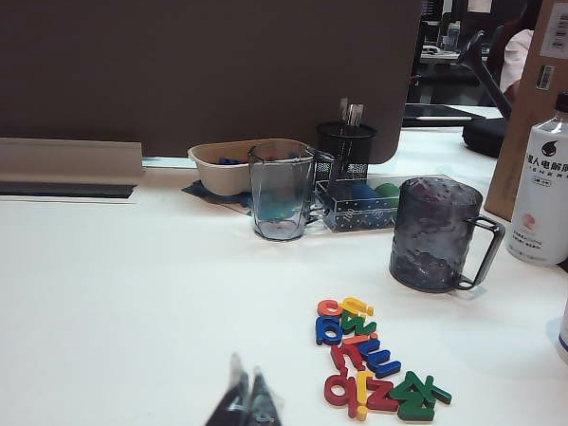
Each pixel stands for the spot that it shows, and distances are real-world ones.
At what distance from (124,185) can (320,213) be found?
308mm

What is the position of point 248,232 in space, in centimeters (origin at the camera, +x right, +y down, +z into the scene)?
(-4.4, 2.5, 53.9)

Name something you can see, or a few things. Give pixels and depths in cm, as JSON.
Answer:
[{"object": "grey plastic mug", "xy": [436, 234], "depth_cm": 41.7}]

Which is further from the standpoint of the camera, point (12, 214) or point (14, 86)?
point (14, 86)

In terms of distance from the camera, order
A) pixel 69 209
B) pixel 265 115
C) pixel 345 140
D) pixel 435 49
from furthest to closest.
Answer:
1. pixel 435 49
2. pixel 265 115
3. pixel 345 140
4. pixel 69 209

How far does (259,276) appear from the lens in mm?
450

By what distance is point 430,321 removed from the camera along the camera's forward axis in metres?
0.40

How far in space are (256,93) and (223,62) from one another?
2.63 inches

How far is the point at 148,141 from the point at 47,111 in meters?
0.16

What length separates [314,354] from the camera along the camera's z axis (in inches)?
13.78

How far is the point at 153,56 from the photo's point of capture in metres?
0.65

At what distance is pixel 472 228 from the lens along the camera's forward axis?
0.42 meters

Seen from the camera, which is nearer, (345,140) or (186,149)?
(345,140)

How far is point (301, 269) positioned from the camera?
46.6cm

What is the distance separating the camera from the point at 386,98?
0.69 meters

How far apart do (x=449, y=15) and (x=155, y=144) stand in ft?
10.03

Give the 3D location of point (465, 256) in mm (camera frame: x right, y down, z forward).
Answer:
(184, 44, 436)

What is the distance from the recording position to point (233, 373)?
0.33 m
